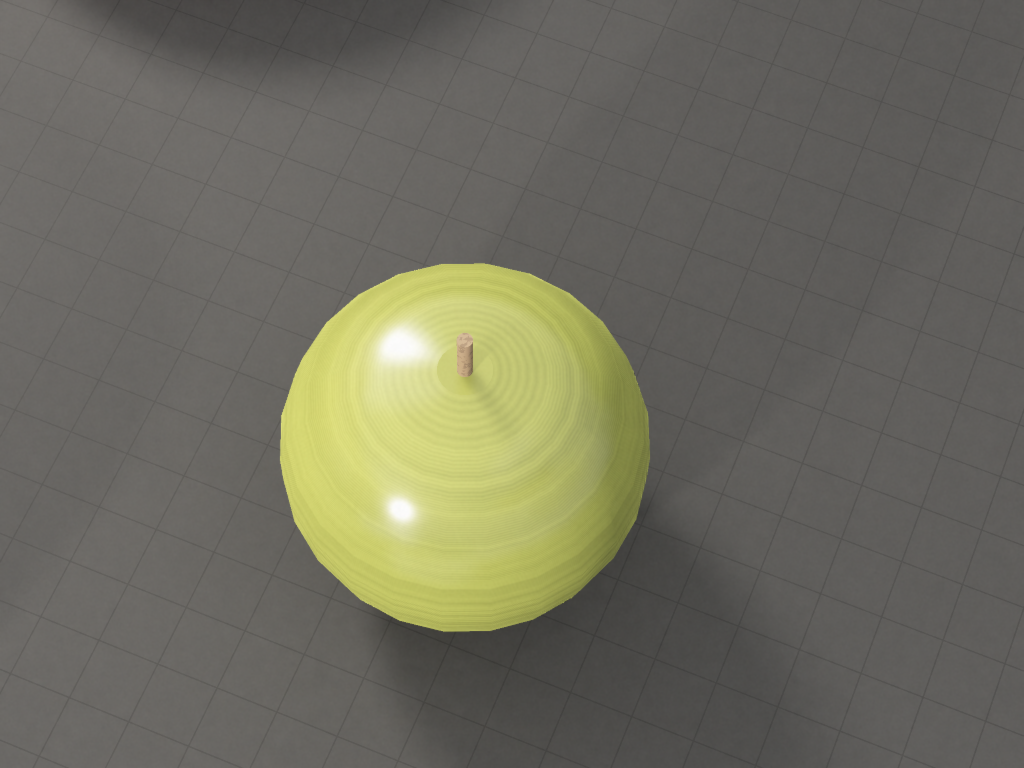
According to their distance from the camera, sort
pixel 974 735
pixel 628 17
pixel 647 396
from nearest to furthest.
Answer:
pixel 974 735
pixel 647 396
pixel 628 17

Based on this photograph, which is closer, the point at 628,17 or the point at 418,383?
the point at 418,383

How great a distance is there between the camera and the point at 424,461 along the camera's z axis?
14.84 inches

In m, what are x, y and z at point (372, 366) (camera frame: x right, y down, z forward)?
(-0.022, -0.003, 0.384)

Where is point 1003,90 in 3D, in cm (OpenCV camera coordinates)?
(9.5, -5.7, 47.2)

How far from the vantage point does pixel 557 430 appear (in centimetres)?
38.0

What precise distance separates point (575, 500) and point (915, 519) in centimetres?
7.9

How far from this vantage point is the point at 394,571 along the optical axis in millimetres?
384

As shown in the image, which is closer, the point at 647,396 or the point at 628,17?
the point at 647,396

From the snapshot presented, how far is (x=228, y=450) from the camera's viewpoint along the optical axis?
0.436 m

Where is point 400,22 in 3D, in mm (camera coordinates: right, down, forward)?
(-22, -71, 477)

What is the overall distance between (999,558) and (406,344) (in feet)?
0.386

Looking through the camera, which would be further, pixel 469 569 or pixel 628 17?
pixel 628 17

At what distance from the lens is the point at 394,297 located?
392 millimetres

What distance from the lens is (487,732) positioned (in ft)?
1.356

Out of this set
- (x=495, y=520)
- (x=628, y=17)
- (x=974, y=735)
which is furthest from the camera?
(x=628, y=17)

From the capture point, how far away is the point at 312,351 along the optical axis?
39.7 cm

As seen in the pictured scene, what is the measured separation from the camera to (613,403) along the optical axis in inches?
15.31

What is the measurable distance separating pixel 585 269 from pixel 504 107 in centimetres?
3.9

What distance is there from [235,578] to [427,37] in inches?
4.64

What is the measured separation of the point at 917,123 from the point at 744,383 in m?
0.066

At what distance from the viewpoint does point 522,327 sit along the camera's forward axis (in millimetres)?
386
